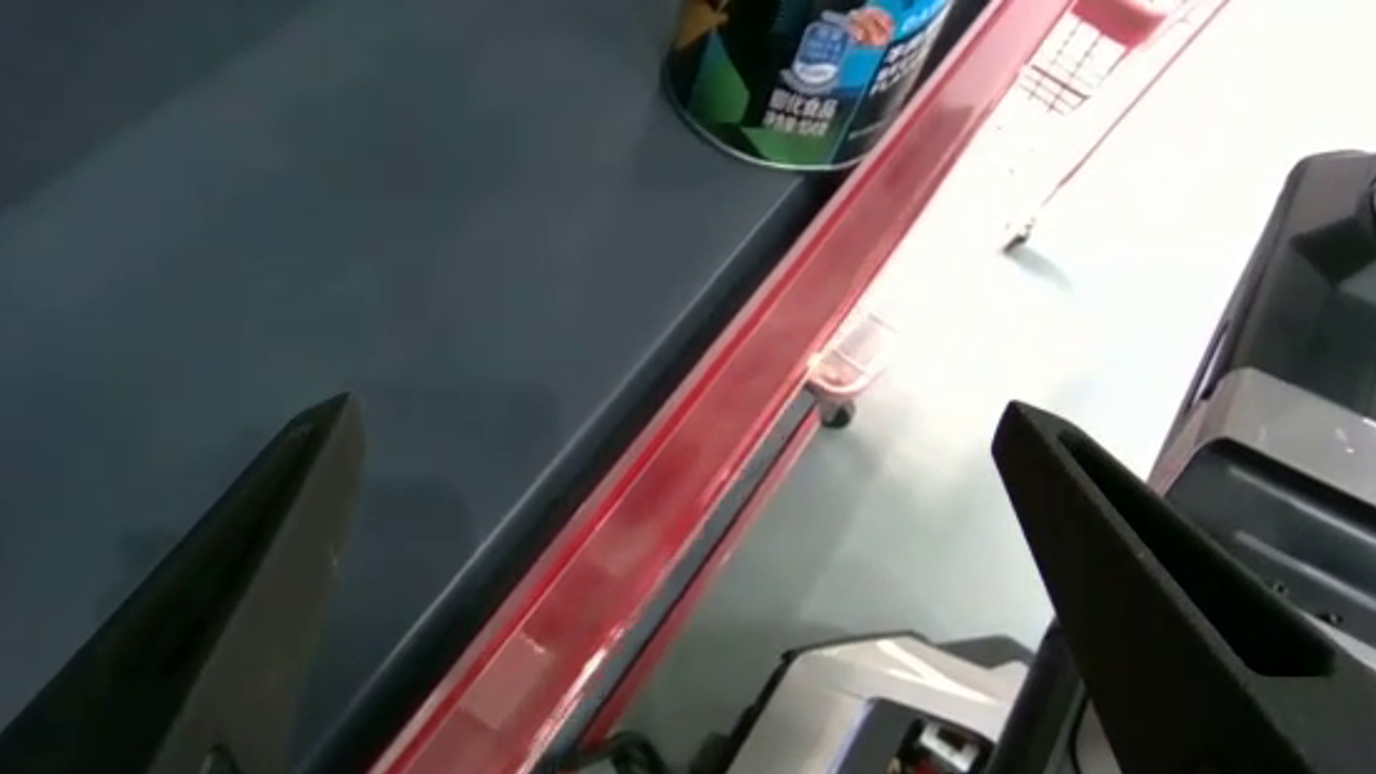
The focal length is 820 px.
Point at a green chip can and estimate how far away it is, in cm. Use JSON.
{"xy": [792, 71], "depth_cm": 19.5}
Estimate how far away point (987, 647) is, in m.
0.985
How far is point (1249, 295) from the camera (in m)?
0.456
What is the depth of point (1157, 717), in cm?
8.7
